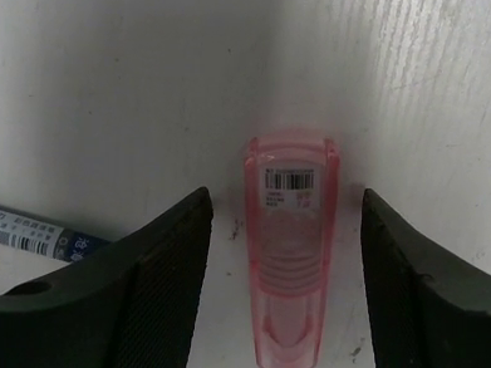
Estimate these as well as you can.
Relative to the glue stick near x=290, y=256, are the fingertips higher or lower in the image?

Higher.

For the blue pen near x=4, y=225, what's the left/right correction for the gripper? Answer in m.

Left 0.083 m.

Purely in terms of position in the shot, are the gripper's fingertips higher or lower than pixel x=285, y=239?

Higher.

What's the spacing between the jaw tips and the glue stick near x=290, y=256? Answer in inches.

0.7 in.

